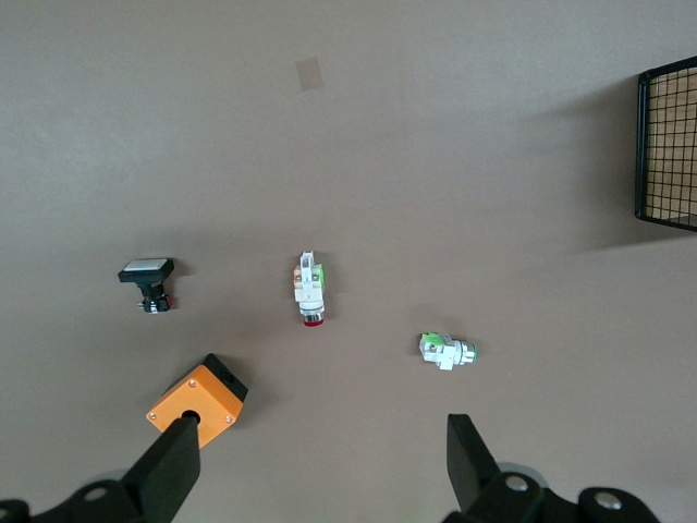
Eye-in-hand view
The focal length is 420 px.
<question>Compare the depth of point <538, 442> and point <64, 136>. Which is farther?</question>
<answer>point <538, 442></answer>
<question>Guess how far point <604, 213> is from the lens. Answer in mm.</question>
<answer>485</answer>
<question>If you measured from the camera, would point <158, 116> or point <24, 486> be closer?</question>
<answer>point <158, 116></answer>
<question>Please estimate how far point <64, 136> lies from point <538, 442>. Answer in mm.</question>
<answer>691</answer>
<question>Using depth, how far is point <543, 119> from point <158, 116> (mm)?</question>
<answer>418</answer>
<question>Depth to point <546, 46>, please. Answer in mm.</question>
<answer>437</answer>
